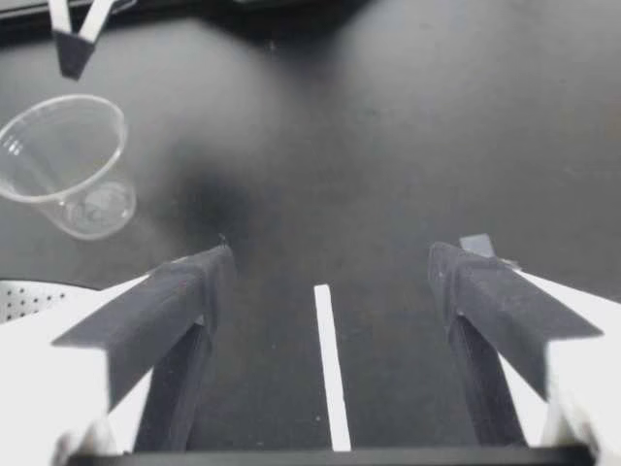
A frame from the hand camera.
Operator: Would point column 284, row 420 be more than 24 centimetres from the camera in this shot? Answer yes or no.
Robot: Yes.
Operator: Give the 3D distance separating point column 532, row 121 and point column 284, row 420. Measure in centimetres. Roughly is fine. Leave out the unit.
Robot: 28
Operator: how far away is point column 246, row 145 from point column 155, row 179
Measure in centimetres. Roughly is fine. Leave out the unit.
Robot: 7
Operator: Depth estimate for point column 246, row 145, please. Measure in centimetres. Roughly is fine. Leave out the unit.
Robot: 47
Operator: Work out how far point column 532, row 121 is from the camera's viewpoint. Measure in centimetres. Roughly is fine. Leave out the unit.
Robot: 45
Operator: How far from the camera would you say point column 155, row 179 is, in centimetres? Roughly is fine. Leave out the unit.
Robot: 46
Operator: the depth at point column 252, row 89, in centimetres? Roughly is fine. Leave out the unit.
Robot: 50
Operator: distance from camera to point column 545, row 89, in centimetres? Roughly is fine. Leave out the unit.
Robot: 47
